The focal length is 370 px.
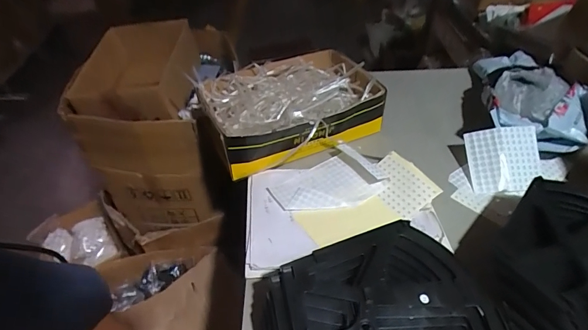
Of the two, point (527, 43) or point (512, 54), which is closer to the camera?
point (512, 54)

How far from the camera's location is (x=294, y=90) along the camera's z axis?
0.77m

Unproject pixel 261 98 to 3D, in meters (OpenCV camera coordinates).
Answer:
(-0.068, -0.138, 0.765)

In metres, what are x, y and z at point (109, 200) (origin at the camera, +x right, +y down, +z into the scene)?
(-0.559, 0.109, 1.112)

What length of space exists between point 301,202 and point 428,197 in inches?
8.71

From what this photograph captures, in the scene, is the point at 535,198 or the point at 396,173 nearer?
the point at 535,198

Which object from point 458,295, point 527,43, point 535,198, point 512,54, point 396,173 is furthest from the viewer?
point 527,43

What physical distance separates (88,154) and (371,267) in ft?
2.63

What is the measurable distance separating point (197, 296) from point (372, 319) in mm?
744

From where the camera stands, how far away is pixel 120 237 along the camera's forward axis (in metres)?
1.25

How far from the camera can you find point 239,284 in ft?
3.45

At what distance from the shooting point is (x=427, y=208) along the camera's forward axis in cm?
62.7

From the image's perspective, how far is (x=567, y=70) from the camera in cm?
83.8

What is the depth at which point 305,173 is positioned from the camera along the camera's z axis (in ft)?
2.32

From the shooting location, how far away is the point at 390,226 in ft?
1.72

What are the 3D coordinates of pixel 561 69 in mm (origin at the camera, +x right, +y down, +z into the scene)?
(625, -223, 859)

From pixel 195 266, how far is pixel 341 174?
2.032 ft

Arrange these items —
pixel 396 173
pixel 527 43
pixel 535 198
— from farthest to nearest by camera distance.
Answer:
pixel 527 43 > pixel 396 173 > pixel 535 198

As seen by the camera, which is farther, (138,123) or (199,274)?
(199,274)

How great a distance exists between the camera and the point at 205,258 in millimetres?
1099

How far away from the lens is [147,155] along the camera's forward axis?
0.89 metres

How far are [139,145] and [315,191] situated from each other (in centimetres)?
46.7

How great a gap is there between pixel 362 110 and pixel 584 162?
43.0 centimetres
